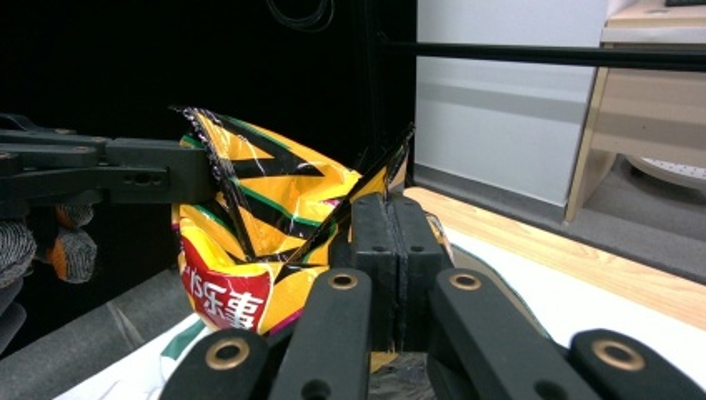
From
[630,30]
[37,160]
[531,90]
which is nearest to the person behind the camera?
[37,160]

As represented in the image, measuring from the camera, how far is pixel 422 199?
1.948 feet

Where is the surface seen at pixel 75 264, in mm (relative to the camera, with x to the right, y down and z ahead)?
(-108, 25, 140)

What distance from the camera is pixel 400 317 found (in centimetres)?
8.2

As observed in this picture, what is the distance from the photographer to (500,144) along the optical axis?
1479 mm

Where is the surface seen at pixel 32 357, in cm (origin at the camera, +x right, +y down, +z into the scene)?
(-101.1, 49.8, 113.9)

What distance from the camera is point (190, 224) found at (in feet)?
0.448

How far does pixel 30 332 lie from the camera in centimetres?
115.5

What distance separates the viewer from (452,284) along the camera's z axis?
0.071m

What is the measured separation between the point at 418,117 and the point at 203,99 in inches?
37.79

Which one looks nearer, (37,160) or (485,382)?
(485,382)

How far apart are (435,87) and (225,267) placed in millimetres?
1595

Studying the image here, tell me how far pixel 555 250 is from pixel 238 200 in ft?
1.440

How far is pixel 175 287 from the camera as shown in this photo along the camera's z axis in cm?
135.7

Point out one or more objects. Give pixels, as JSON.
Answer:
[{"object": "chip bag", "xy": [250, 257]}]

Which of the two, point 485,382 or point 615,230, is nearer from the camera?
point 485,382

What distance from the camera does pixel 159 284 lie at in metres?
1.383

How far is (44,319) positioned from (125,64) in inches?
33.95
